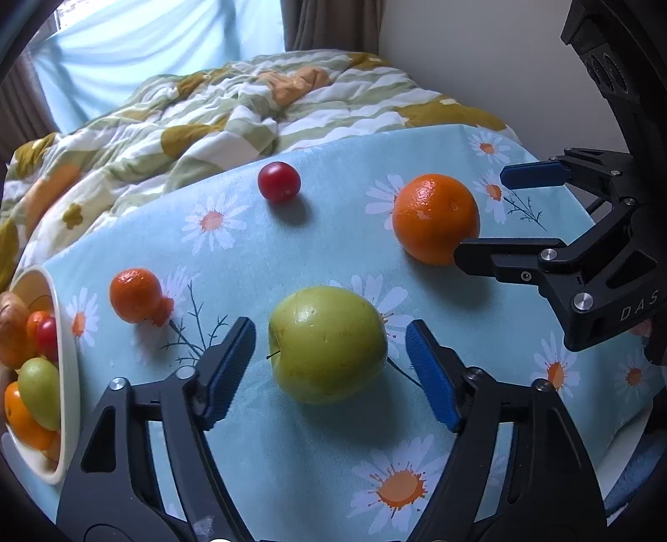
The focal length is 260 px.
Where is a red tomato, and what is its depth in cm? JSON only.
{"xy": [279, 181], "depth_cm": 17.1}
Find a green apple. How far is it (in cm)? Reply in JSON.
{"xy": [327, 335], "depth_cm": 9.3}
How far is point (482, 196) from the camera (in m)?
0.199
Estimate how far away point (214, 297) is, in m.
0.150
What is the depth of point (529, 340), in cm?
13.6
